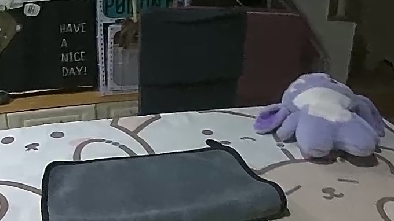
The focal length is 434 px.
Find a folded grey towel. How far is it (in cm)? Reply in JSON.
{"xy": [158, 196], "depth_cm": 55.5}
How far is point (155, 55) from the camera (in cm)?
137.3
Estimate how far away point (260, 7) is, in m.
2.220
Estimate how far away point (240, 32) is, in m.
1.452
